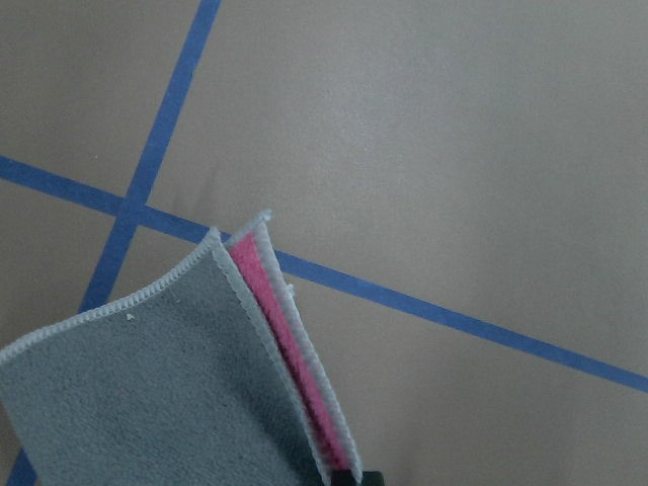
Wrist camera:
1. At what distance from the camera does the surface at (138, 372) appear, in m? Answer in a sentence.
Along the camera's viewing axis, the surface at (138, 372) is 0.208 m out.
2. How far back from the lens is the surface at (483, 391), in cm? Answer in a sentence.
The z-distance from the camera to the surface at (483, 391) is 27.9 cm.
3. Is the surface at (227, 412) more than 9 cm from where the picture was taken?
yes
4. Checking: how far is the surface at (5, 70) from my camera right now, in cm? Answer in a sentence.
From the lens, the surface at (5, 70) is about 22.1 cm away.
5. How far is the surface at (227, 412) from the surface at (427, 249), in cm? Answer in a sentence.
Measured point to point, the surface at (227, 412) and the surface at (427, 249) are 14.8 cm apart.
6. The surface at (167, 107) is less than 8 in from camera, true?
no
